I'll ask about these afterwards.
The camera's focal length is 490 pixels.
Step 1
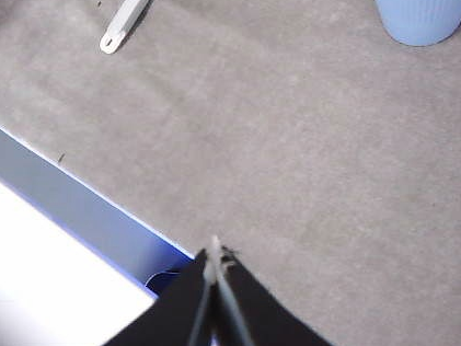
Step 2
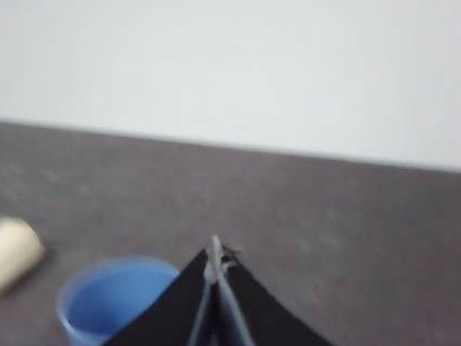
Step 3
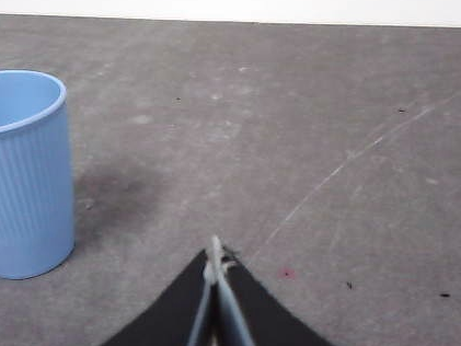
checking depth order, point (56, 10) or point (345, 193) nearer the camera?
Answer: Point (345, 193) is closer to the camera.
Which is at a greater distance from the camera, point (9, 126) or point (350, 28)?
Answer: Point (350, 28) is further away.
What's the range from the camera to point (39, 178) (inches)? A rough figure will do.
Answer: That's 10 inches.
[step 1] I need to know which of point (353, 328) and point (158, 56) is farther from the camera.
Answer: I think point (158, 56).
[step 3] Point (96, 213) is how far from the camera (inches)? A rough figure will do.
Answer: It's 14 inches away.
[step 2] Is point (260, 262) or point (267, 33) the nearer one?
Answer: Point (260, 262) is closest.
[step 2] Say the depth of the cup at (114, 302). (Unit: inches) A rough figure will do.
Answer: Its depth is about 15 inches.
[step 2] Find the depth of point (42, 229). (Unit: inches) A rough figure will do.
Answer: Roughly 23 inches from the viewpoint.
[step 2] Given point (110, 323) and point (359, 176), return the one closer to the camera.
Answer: It looks like point (110, 323) is nearer.
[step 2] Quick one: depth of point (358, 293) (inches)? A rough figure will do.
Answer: Somewhere near 19 inches.
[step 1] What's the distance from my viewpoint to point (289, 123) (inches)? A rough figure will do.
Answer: 15 inches, roughly.
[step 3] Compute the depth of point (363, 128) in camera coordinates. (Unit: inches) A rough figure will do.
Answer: Close to 18 inches.
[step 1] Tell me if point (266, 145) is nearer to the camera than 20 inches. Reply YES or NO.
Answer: YES
